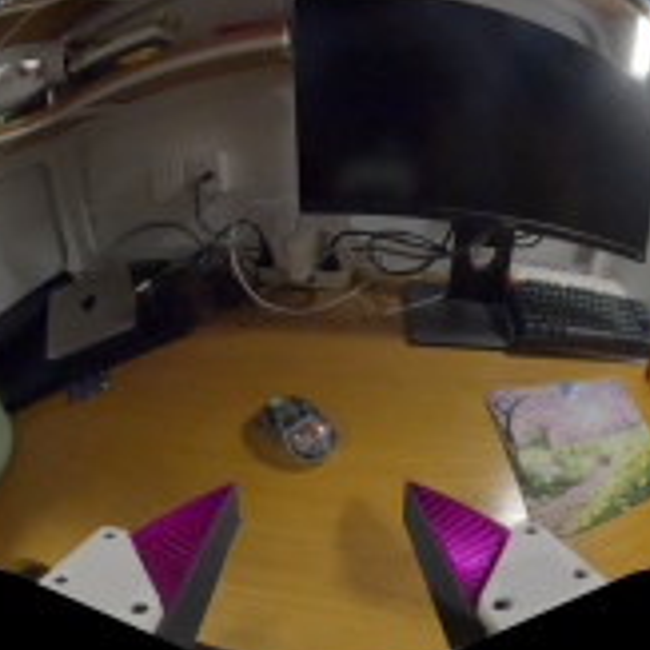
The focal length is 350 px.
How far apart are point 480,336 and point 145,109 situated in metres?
0.802

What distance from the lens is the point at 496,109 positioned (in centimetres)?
32.9

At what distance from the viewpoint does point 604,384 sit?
15.69 inches

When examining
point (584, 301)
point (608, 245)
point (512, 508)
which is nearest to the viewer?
point (512, 508)

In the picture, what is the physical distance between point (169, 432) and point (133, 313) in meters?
0.240

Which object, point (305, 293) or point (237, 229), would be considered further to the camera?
point (237, 229)

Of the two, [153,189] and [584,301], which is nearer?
[584,301]

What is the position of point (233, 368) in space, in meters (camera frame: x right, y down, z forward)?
(-0.126, 0.058, 0.464)

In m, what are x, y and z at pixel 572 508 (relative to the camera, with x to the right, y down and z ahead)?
(0.260, 0.182, 0.253)

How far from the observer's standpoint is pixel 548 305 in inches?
18.61

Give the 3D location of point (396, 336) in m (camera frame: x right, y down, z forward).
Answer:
(0.107, 0.017, 0.516)

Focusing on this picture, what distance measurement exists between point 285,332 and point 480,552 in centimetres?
46.3

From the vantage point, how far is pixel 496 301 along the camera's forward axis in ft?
1.834

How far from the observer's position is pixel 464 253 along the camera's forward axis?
52.3cm

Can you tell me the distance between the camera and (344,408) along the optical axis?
15.69 inches

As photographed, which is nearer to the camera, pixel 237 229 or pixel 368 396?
pixel 368 396

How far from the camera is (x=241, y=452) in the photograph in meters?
0.347

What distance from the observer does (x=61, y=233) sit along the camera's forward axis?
0.681 meters

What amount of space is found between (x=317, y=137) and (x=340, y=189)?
0.074m

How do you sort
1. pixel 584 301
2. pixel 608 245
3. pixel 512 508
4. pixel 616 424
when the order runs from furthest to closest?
pixel 584 301, pixel 608 245, pixel 616 424, pixel 512 508

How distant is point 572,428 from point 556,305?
219mm

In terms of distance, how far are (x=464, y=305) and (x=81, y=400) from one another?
62.8cm

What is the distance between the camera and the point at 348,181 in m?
0.408
